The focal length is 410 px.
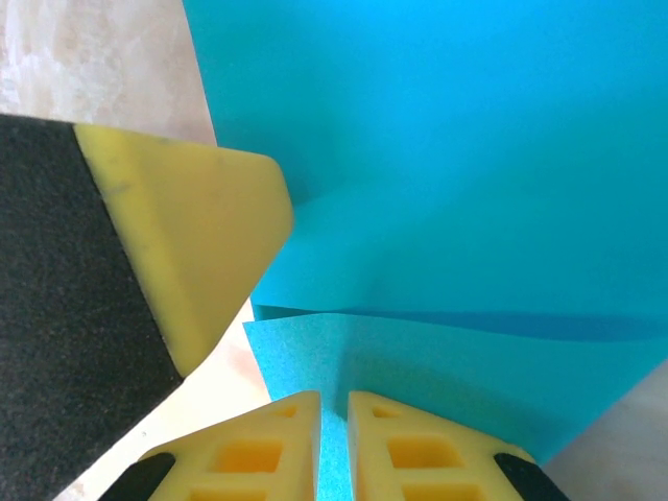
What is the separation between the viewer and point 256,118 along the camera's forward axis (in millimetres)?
95

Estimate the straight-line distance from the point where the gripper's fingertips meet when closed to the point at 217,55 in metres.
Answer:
0.089

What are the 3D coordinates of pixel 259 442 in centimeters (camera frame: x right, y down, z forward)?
(-1.3, 3.2, 7.0)

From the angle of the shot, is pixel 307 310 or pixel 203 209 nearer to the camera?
pixel 203 209

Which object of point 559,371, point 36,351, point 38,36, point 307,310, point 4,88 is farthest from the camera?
point 4,88

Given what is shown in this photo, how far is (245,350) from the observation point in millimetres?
117

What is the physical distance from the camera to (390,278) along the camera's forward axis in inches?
3.15

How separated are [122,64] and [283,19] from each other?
74mm

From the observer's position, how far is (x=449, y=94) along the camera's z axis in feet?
0.217

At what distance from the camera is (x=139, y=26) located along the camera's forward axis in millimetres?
121

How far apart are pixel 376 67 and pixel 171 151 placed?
0.039 m

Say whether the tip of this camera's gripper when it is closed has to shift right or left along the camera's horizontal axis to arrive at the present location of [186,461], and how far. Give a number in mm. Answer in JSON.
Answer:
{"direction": "left", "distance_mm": 23}

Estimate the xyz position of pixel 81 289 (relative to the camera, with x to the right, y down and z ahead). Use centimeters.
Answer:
(-2.9, 0.4, 4.6)

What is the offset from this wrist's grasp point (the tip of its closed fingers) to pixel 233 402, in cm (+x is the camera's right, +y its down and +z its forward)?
(-3.2, 1.0, 3.2)

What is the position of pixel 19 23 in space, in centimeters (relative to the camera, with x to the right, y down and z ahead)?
(-13.7, -10.1, 17.7)

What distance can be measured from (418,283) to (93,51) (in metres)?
0.141

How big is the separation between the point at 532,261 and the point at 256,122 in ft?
0.219

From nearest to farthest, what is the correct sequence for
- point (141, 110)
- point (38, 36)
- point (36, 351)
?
point (36, 351) < point (141, 110) < point (38, 36)

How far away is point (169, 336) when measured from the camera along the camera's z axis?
0.182 ft

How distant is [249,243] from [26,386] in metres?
0.039

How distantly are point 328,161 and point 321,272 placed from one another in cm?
2.4

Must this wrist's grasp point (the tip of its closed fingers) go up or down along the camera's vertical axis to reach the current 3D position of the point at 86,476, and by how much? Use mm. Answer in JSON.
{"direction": "down", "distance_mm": 89}

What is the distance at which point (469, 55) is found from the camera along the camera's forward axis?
2.48 inches

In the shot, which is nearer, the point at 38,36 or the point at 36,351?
the point at 36,351

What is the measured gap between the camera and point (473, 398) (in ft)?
0.240

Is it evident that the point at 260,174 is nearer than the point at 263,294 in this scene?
Yes

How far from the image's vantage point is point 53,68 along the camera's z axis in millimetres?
164
